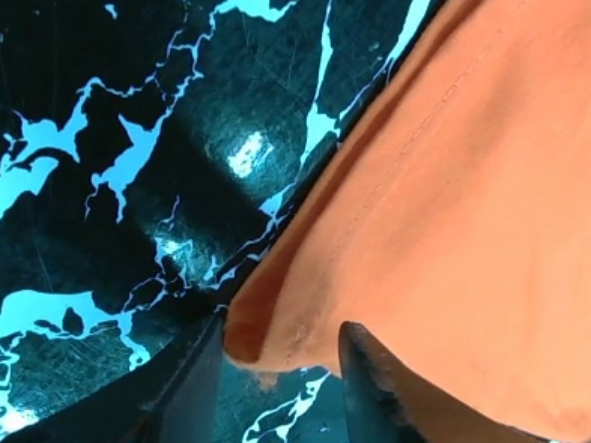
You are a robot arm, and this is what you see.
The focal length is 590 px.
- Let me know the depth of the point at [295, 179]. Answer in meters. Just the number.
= 0.14
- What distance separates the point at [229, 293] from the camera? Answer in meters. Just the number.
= 0.15
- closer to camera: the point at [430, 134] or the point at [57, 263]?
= point at [57, 263]
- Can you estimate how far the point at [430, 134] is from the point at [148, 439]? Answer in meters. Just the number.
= 0.10
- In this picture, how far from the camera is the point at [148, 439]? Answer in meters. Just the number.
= 0.08
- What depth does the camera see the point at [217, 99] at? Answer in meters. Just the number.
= 0.12
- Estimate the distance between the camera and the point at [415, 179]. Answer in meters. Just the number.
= 0.15
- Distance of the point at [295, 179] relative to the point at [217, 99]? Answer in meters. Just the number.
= 0.03
